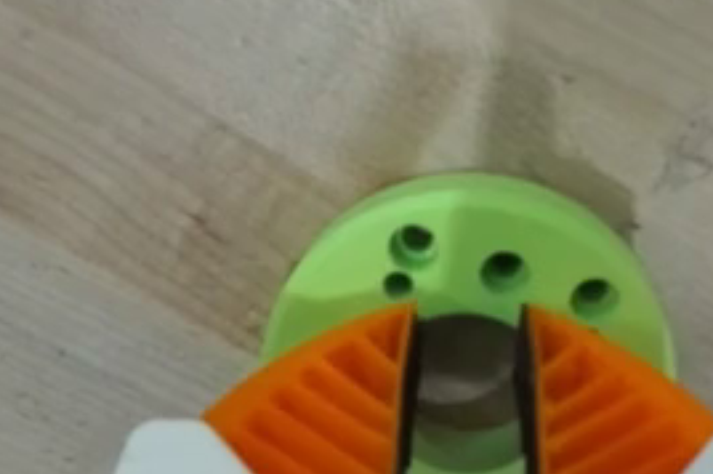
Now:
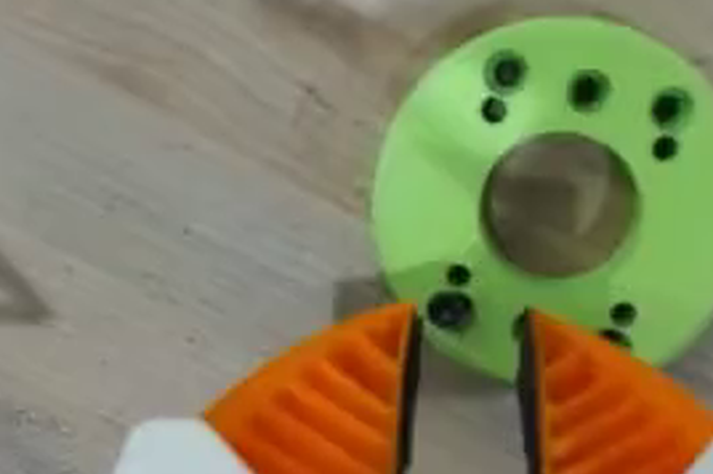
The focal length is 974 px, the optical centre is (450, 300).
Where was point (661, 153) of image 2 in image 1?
hidden
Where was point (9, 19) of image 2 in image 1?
out of view
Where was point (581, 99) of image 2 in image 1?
[496, 273]
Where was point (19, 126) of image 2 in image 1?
out of view
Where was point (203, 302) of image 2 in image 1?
[83, 424]
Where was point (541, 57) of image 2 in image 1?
[453, 235]
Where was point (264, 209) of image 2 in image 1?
[149, 337]
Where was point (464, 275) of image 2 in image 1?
hidden
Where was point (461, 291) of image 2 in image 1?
hidden
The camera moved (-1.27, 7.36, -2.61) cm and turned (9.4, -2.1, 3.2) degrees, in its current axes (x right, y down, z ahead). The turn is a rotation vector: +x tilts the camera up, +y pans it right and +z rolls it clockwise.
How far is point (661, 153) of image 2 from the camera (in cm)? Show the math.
In image 1: hidden, so can't triangulate
Estimated depth ≈ 22.7 cm
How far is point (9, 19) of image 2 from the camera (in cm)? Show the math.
In image 1: out of view, so can't triangulate
Estimated depth ≈ 24.7 cm
